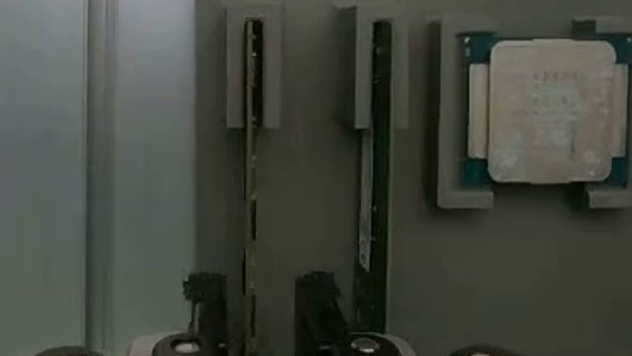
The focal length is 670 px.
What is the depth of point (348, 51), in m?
0.199
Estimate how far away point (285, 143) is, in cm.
20.9
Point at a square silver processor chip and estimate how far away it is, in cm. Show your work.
Pixel: (549, 85)
Edges: (551, 39), (551, 183)
Size in the image = 183 - 39 = 144 px
True size ~ 4.3 cm
Distance from the camera = focal length * true size / size in the image = 670 * 4.3 / 144 = 20.0 cm
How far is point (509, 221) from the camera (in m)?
0.211
